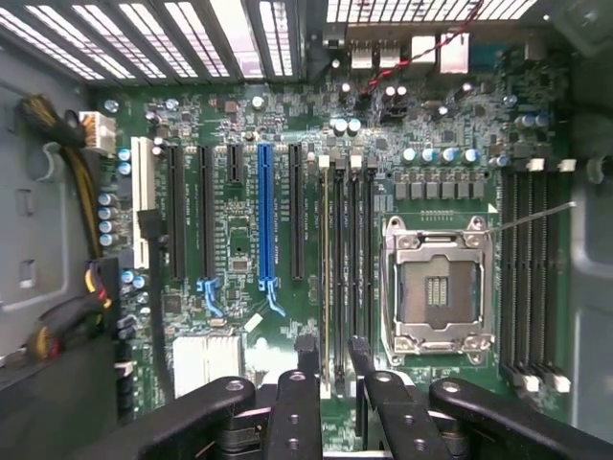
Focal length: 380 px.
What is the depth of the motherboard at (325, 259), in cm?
26.0
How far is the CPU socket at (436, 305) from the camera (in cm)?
26.0
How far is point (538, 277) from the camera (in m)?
0.257
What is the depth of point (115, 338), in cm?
25.6
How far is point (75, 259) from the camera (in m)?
0.244
